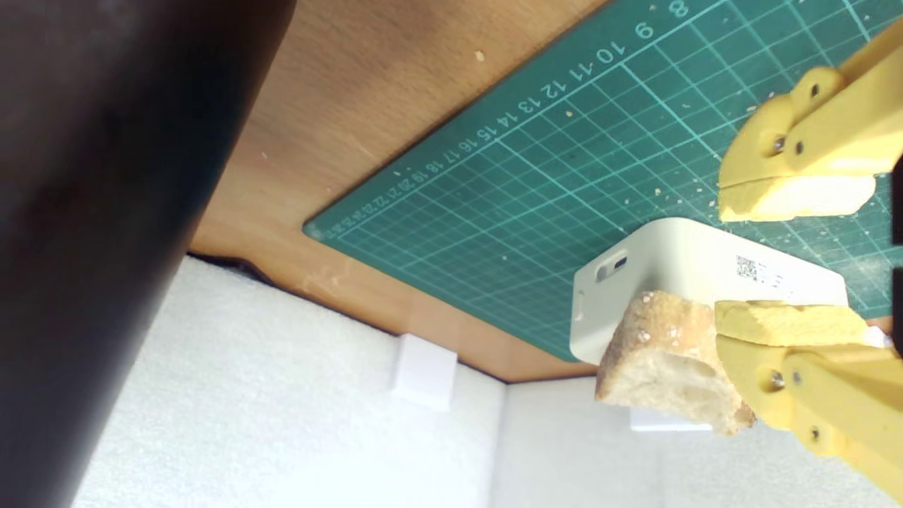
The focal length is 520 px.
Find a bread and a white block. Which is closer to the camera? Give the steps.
Bread: pixel (663, 375), depth ≈ 30.8 cm
White block: pixel (427, 362), depth ≈ 60.6 cm
Comparison: 30.8 < 60.6
Closer to the camera: bread
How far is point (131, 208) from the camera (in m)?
0.113
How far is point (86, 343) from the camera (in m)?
0.105
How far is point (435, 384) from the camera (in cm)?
60.6
